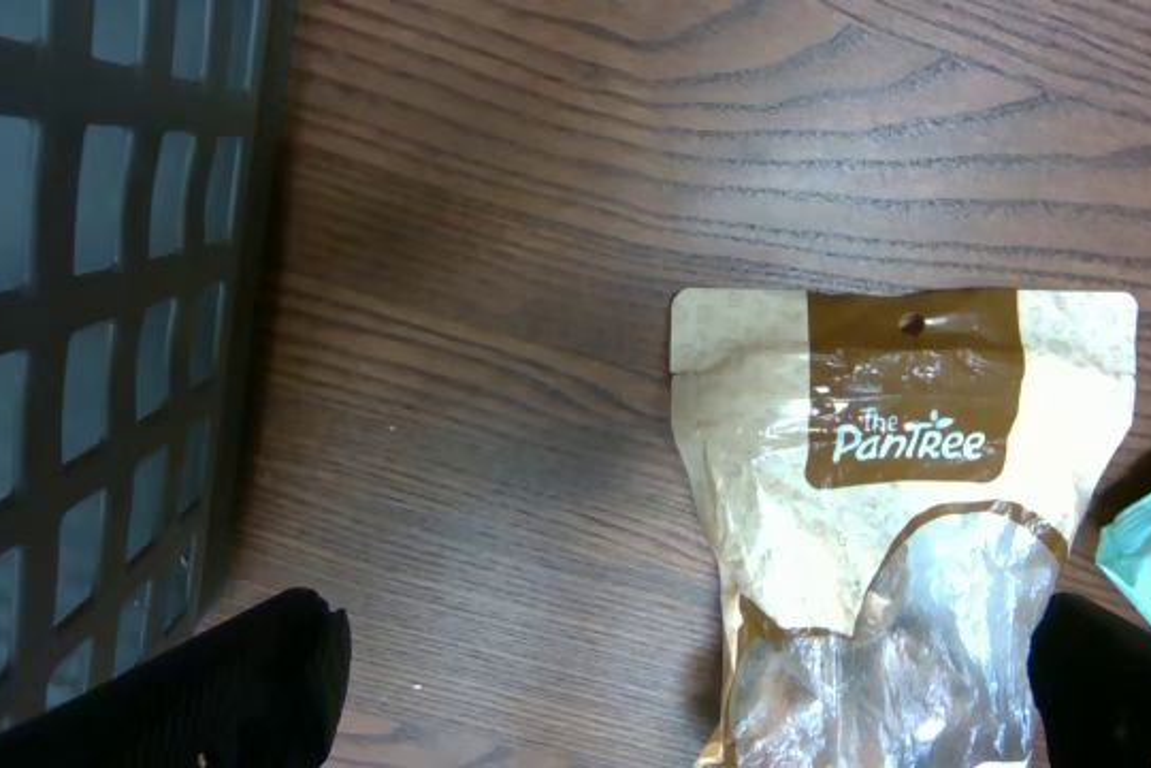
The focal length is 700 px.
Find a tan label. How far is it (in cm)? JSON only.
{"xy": [915, 355], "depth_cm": 21.5}
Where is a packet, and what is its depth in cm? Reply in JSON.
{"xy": [902, 425], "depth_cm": 21.8}
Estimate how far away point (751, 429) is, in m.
0.214
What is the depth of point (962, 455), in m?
0.224
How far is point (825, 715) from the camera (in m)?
0.227
